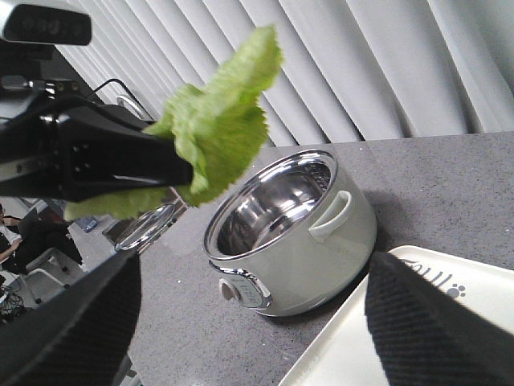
For the fingers to point straight at the tray, how much horizontal and vertical travel is needed, in cm? Answer in JSON. Use signs: + is left and down.
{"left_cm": -9.9, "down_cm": 27.8}
how far till the fingertips are even with the tray
(in cm) Answer in JSON.
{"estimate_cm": 24.9}
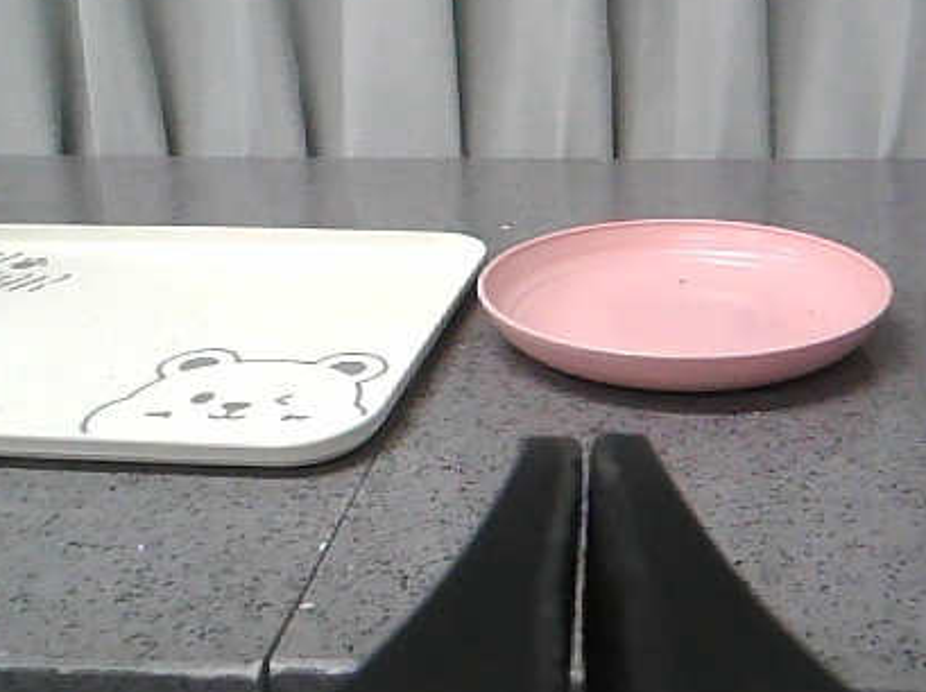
how far till the fingertips are even with the tray @ (x=223, y=347)
(in cm) Answer in JSON.
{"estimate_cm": 38.0}
